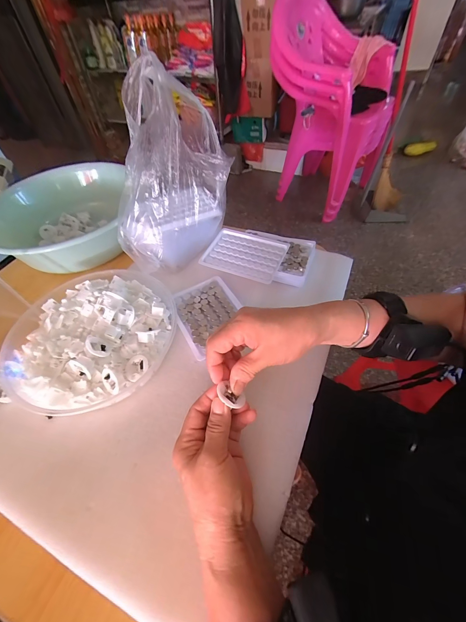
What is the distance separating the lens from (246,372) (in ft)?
0.897

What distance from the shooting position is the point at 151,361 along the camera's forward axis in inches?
13.73

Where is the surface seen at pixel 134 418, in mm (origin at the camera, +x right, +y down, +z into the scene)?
(-119, 131, 327)

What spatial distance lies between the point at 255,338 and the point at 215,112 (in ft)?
7.315

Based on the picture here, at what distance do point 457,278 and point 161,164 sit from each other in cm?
163.7

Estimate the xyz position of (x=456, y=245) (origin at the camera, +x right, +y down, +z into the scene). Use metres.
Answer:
(1.299, -0.382, 1.587)

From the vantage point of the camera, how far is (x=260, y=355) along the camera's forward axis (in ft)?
0.877

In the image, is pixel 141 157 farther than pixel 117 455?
Yes

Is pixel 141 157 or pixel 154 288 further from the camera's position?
pixel 154 288

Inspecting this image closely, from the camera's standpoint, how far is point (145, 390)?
348 millimetres

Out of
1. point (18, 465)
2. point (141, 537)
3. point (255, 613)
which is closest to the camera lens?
point (255, 613)

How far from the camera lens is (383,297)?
1.010 feet

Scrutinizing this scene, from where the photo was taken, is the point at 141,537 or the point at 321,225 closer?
the point at 141,537

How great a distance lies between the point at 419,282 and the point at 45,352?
63.03 inches

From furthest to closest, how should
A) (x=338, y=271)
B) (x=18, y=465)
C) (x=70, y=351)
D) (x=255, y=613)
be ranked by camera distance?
(x=338, y=271), (x=70, y=351), (x=18, y=465), (x=255, y=613)

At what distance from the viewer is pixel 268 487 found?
27.9cm

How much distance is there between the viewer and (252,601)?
19.9 cm

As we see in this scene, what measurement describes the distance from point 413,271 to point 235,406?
155.9cm

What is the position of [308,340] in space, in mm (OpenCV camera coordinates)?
(73, 29, 264)

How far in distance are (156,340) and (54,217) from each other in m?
0.453

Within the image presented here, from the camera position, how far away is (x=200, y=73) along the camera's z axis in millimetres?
1961

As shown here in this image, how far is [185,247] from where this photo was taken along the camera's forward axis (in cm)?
46.3

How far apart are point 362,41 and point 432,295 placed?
1897 mm
